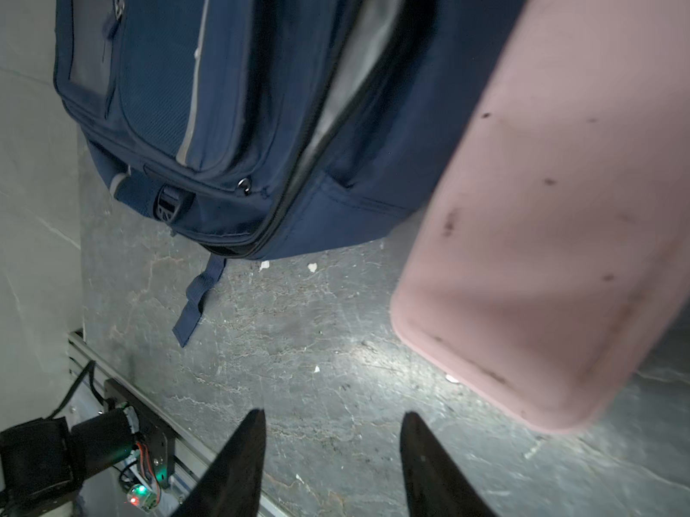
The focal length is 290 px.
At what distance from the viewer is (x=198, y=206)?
0.249 metres

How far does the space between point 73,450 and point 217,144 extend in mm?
401

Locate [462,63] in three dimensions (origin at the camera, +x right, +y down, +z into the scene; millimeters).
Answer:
(46, -72, 116)

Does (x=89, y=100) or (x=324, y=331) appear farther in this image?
(x=89, y=100)

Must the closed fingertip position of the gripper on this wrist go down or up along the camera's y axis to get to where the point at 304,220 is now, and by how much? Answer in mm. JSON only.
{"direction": "up", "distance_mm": 68}

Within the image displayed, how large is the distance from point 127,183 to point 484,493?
0.374 meters

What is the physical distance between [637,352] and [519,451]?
7.7 centimetres

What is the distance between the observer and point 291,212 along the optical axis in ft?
0.476

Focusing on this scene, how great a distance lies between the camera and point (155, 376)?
0.363 m

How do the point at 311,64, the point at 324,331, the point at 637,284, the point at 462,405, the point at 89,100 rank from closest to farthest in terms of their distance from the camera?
the point at 637,284, the point at 311,64, the point at 462,405, the point at 324,331, the point at 89,100

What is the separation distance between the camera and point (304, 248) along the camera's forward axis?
0.552 feet

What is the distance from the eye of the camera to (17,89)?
1.524 feet

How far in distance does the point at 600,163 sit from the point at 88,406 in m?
0.728

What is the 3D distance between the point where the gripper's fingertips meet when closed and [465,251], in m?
0.087

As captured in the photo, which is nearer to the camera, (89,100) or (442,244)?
(442,244)

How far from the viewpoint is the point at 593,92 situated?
0.354 ft

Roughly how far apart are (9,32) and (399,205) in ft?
2.365

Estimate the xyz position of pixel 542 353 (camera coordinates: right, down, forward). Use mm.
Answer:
(77, 35, 117)

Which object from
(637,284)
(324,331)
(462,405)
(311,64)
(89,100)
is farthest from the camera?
(89,100)

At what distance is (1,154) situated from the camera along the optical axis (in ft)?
1.515

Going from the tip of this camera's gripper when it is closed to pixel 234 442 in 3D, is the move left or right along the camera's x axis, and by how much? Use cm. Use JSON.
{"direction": "left", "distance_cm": 2.5}

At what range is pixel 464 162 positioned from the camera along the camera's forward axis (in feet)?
0.425

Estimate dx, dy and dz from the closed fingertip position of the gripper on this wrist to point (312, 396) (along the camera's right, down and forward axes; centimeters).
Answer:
(-2.1, 4.9, 12.7)

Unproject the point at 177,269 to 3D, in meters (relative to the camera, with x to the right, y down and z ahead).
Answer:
(-0.189, 0.012, 0.320)

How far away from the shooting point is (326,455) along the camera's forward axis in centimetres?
21.7

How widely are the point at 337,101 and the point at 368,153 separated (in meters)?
0.024

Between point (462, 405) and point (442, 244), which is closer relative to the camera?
point (442, 244)
